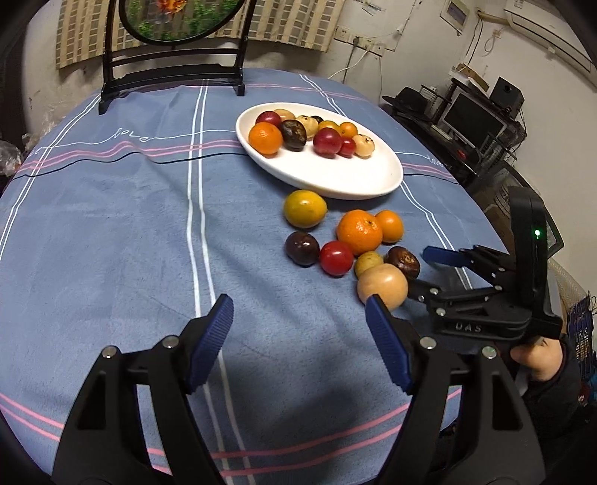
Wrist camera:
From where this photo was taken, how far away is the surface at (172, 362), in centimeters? The scene depth at the surface at (172, 362) is 6.1 cm.
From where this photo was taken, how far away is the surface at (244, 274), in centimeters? The scene depth at the surface at (244, 274) is 18.3 cm.
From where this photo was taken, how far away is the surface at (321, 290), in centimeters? The scene depth at the surface at (321, 290) is 19.2 cm.
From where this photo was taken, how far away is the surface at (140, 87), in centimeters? The scene depth at the surface at (140, 87) is 39.8 cm.
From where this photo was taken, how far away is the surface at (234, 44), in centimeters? The scene depth at the surface at (234, 44) is 78.7 cm.
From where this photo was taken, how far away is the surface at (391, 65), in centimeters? The scene depth at the surface at (391, 65) is 105.7 cm.
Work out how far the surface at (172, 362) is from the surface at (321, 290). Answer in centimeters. Taking depth into account, the surface at (172, 362) and the surface at (321, 290) are 14.6 cm apart.
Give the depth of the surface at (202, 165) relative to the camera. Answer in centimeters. From the lens, the surface at (202, 165) is about 25.8 cm away.
